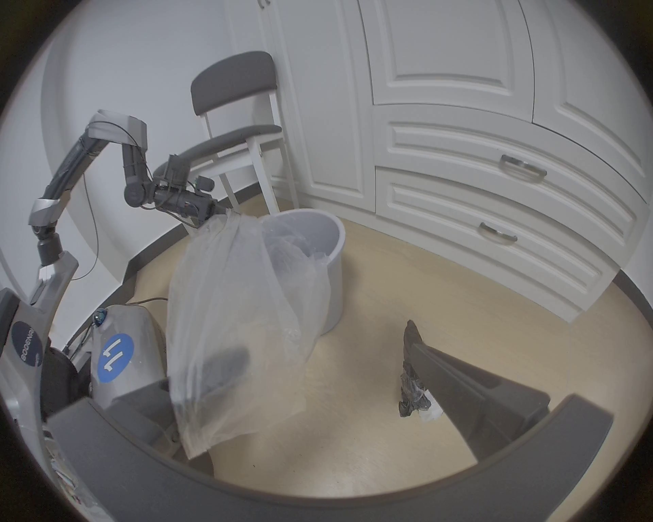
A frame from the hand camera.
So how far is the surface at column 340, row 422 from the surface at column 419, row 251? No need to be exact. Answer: ~0.55 meters
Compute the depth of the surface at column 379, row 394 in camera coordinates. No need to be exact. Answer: ~0.30 meters
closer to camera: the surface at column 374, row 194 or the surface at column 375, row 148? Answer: the surface at column 375, row 148
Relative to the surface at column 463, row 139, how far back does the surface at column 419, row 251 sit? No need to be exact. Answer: ~0.29 meters
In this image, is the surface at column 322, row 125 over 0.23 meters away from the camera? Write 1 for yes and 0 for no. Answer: 1
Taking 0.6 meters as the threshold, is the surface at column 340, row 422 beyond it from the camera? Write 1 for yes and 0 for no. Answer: 0
